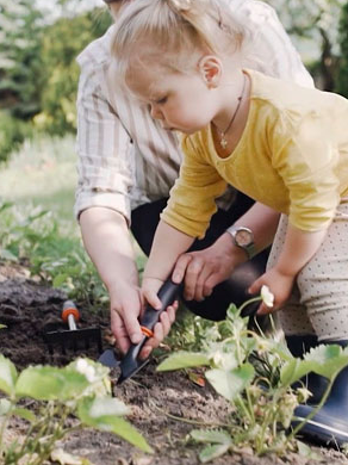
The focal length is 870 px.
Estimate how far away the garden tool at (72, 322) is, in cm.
206.4
